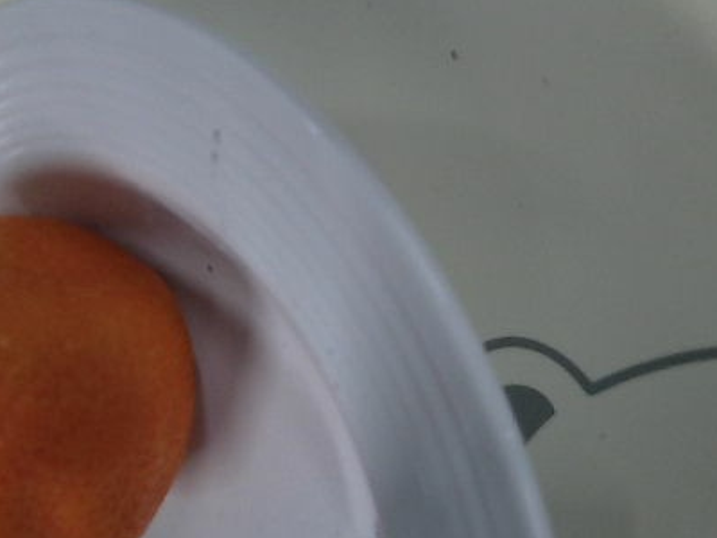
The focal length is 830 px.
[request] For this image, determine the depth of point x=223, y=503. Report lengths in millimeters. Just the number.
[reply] 173
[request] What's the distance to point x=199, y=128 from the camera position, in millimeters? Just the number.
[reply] 119
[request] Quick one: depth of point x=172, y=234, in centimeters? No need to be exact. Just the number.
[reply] 15
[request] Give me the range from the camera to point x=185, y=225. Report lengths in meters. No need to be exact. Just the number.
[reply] 0.14
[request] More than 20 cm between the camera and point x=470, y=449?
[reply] No.
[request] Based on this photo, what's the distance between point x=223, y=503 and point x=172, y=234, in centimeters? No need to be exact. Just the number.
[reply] 6
